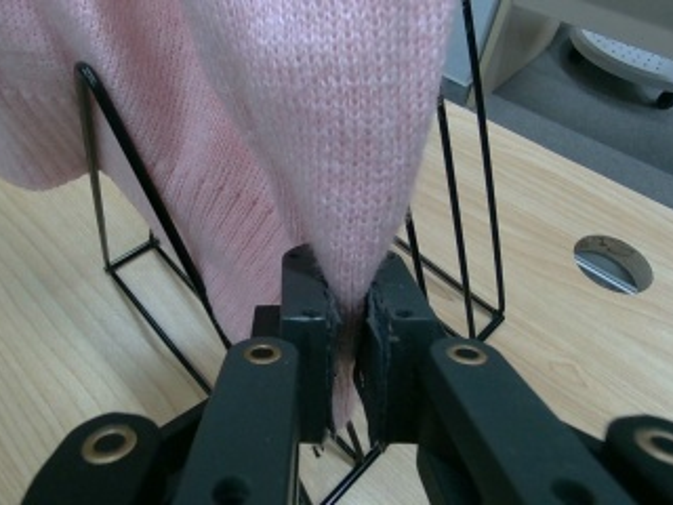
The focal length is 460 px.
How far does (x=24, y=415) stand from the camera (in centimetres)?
22.0

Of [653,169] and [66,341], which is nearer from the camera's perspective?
[66,341]

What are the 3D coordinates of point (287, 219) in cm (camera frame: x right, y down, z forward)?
(-1.2, -0.8, 10.6)

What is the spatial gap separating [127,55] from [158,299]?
0.616ft

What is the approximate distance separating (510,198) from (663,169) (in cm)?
127.3

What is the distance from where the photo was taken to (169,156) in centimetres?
13.3

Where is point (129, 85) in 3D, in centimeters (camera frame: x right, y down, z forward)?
(-5.4, -4.4, 11.5)

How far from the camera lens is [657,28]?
107.9 centimetres

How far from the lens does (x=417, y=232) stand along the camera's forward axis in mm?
323

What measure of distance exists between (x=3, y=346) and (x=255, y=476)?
0.870 ft

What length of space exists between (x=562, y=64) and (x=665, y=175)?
583mm

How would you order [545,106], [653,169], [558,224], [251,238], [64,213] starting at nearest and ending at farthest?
1. [251,238]
2. [64,213]
3. [558,224]
4. [653,169]
5. [545,106]

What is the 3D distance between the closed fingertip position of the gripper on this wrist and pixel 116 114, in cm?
7.4

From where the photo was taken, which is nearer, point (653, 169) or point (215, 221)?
point (215, 221)

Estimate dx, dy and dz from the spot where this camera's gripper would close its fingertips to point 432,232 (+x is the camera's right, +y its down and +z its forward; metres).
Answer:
(0.066, -0.020, 0.212)

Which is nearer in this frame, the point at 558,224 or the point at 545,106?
the point at 558,224

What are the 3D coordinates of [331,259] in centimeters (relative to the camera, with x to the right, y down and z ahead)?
(-0.1, 0.1, 8.9)

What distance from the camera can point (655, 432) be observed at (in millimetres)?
59

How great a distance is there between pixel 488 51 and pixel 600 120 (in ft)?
1.427

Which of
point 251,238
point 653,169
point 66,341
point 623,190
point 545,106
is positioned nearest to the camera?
point 251,238

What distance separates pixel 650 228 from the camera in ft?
1.137

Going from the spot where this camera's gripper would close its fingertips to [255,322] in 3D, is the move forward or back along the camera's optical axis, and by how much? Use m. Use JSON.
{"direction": "back", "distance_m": 0.027}

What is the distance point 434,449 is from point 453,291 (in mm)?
230

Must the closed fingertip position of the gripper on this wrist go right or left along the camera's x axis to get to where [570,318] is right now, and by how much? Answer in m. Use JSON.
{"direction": "right", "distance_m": 0.142}

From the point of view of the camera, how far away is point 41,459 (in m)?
0.209

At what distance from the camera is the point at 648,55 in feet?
4.982

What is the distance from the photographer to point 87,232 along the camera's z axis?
0.297m
